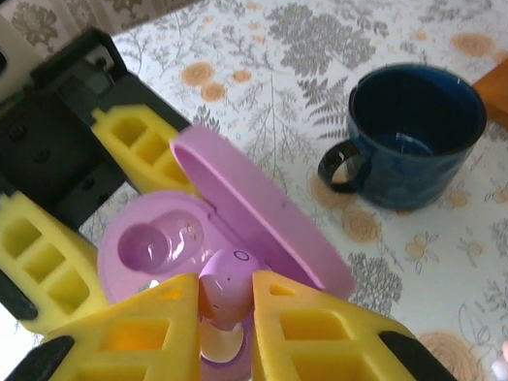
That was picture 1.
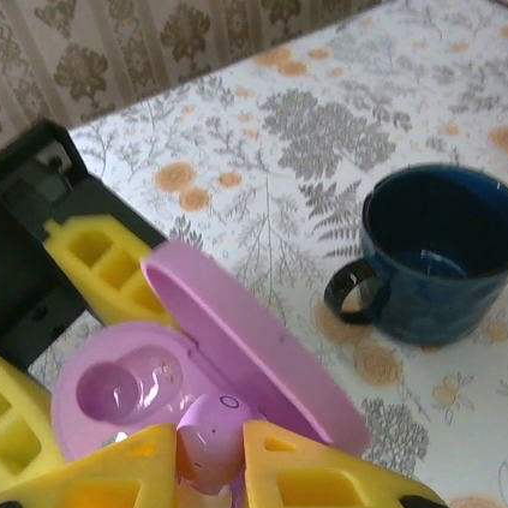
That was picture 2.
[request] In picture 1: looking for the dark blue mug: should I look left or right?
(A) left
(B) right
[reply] (B)
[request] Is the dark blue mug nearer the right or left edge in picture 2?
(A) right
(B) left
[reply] (A)
